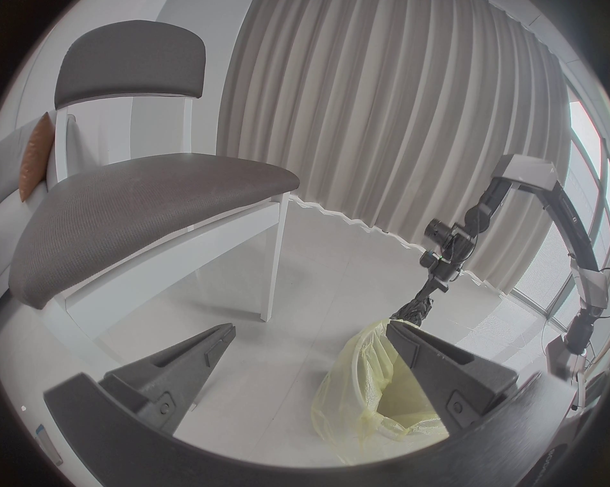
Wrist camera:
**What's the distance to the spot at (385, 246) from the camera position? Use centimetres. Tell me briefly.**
Close to 113.9 centimeters.

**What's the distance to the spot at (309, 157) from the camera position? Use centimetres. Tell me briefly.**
Close to 130.7 centimeters.

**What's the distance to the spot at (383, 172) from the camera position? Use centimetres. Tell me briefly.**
Close to 112.4 centimeters.

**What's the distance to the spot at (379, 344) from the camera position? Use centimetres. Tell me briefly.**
Close to 25.7 centimeters.

